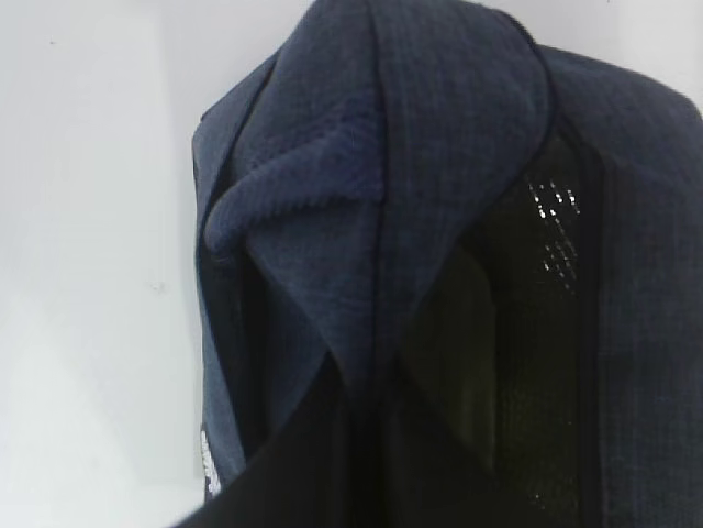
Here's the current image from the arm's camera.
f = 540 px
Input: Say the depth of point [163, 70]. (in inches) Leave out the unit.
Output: 12.3
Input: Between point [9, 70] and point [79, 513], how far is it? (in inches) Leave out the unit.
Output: 9.7
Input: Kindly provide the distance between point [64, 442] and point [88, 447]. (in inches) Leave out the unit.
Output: 0.5
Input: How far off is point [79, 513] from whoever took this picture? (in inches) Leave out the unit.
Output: 11.9
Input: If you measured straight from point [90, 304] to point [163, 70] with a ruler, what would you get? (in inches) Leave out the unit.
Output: 5.4
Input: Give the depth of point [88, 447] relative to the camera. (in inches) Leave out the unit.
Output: 12.0
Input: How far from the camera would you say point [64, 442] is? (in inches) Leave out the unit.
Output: 11.9
